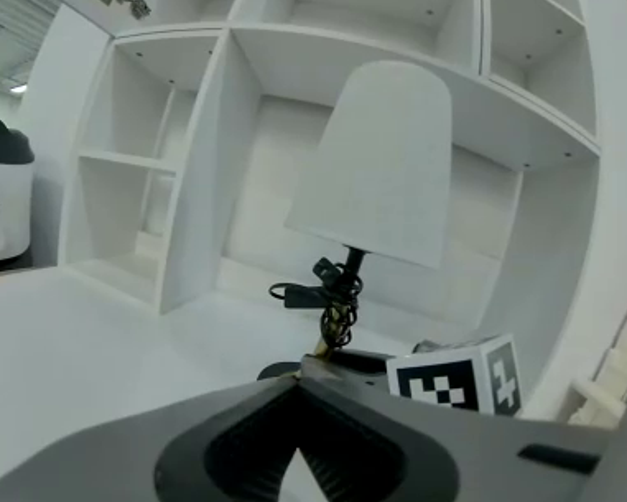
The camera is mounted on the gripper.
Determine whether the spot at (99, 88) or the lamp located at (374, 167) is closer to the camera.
The lamp located at (374, 167) is in front.
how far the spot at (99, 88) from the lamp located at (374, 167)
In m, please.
Close to 0.561 m.
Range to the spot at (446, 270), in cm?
The depth is 58.0 cm.
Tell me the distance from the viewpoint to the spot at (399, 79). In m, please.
I'd say 0.181 m.
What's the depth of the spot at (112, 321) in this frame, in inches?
Maybe 12.0 in.
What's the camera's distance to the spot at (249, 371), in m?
The camera is 0.317 m from the spot at (249, 371).
